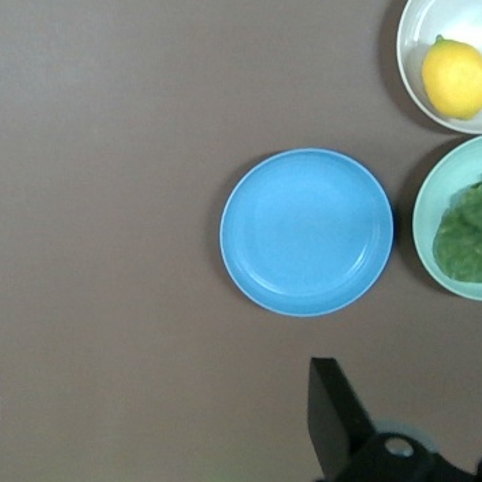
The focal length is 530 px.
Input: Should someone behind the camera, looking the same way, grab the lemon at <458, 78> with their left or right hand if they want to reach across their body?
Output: left
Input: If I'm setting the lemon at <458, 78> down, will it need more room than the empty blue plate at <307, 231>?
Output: no
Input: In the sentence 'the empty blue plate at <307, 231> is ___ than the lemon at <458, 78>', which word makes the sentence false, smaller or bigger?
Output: smaller
